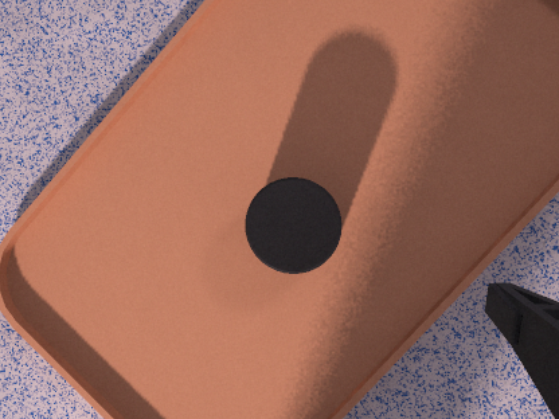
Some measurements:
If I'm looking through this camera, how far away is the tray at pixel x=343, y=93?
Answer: 33 centimeters
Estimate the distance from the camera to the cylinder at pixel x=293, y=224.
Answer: 30 centimeters
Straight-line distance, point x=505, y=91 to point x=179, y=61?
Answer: 17 centimeters
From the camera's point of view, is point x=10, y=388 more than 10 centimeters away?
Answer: yes
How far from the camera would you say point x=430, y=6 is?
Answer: 33 centimeters
